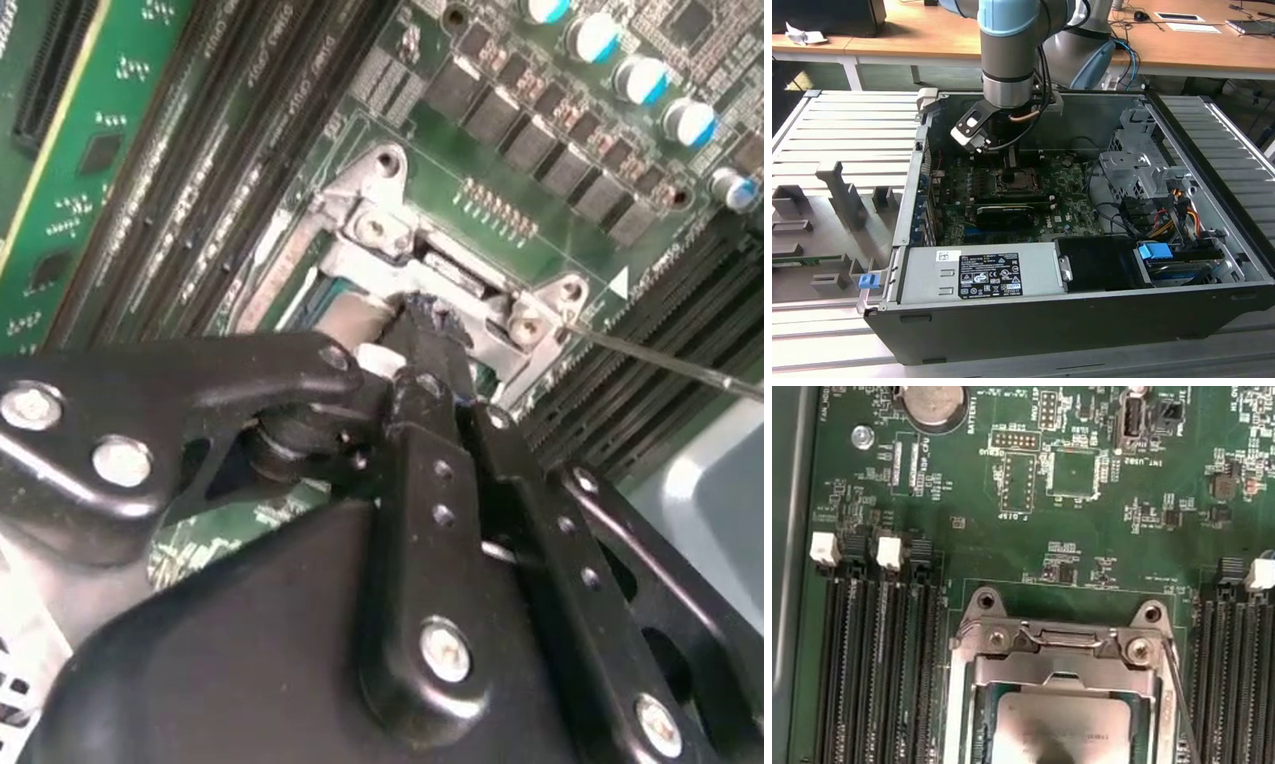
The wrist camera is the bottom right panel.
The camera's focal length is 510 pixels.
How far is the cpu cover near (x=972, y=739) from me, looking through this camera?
Approx. 164 mm
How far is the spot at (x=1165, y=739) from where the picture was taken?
Approx. 164 mm
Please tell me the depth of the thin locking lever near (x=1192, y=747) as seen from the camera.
Approx. 164 mm
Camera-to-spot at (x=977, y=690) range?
Approx. 164 mm
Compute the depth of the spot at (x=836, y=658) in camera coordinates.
Approx. 167 mm
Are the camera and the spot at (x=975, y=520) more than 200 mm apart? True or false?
False
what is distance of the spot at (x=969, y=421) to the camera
Approx. 176 mm
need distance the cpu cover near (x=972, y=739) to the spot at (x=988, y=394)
Approx. 116 mm
